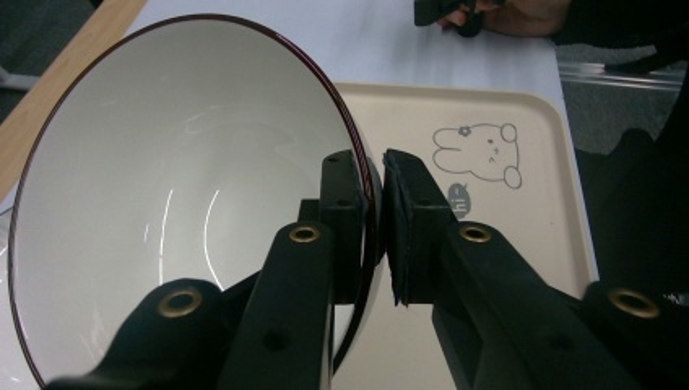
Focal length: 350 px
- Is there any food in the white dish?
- No, it is empty.
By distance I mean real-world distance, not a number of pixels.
- How far off is the point at 13,155 from the point at 203,197? No need to be exact. Reply in plain English.
- From the point at 203,197 to the point at 13,155 it is 39 cm.
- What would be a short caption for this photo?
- Gripper holding a bowl's rim
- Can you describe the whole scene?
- A black gripper is closed around the rim of a white bowl with a dark edge. Beside and below it is a cream tray printed with a simple cartoon animal, resting on a white surface. A person's hand holding something black is visible near the top.
- Need depth of the bowl located at 174,174 from the camera. No need to be exact. Reply in plain English.
- Measured from the camera, the bowl located at 174,174 is 14 cm away.
- Is it the point at 13,155 or the point at 216,138 that's farther from the camera? Reply in plain English.
- As for the point at 13,155 and the point at 216,138, the farther away is the point at 13,155.
- Work out how far the point at 524,190 is from the camera's viewpoint. No need to be exact. Reply in plain English.
- In this image, the depth of the point at 524,190 is roughly 28 cm.
